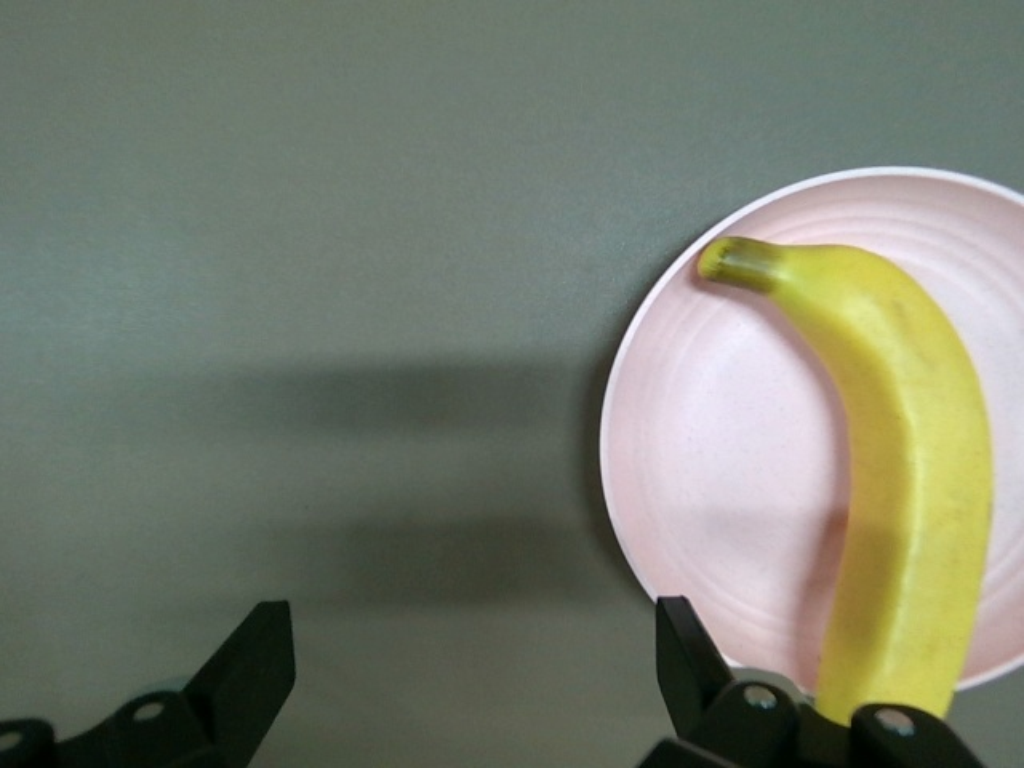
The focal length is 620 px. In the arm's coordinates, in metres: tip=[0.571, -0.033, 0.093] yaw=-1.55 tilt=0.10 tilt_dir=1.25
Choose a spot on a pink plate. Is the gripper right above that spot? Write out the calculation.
Pink plate: at (724, 431)
Going straight down, the gripper lands at: (509, 509)
Error right in the picture ≈ 0.087 m
Error up in the picture ≈ 0.033 m
Picture right, in the arm's axes = (cos(yaw), sin(yaw)) = (cos(-1.55), sin(-1.55)) = (0.021, -1.000)
Picture up, in the arm's axes = (-sin(yaw), cos(yaw)) = (1.000, 0.021)
Move = error right * picture right + error up * picture up = 0.087 * (0.021, -1.000) + 0.033 * (1.000, 0.021) = (0.035, -0.086) m
Goal = tip + move = (0.571, -0.033) + (0.035, -0.086) = (0.606, -0.119) m
Distance to move = sqrt(0.035^2 + (-0.086)^2) = 0.093 m
Lined up (within 0.02 m)? 0.093 >= 0.02, so no
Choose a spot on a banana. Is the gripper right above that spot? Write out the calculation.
Banana: at (893, 356)
Going straight down, the gripper lands at: (509, 509)
Error right in the picture ≈ 0.133 m
Error up in the picture ≈ 0.064 m
Picture right, in the arm's axes = (cos(yaw), sin(yaw)) = (cos(-1.55), sin(-1.55)) = (0.021, -1.000)
Picture up, in the arm's axes = (-sin(yaw), cos(yaw)) = (1.000, 0.021)
Move = error right * picture right + error up * picture up = 0.133 * (0.021, -1.000) + 0.064 * (1.000, 0.021) = (0.067, -0.132) m
Goal = tip + move = (0.571, -0.033) + (0.067, -0.132) = (0.638, -0.165) m
Distance to move = sqrt(0.067^2 + (-0.132)^2) = 0.148 m
Lined up (within 0.02 m)? 0.148 >= 0.02, so no
